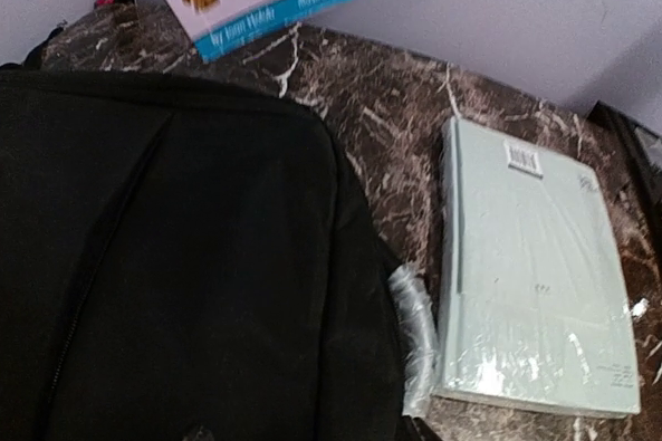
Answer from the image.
Is the claim 'the book at [226, 7] is not on the left side of the photo' correct?

No

Pushing the black cloth at [166, 269] from its left side in the image, would it travel toward the edge or the middle of the photo?

The middle

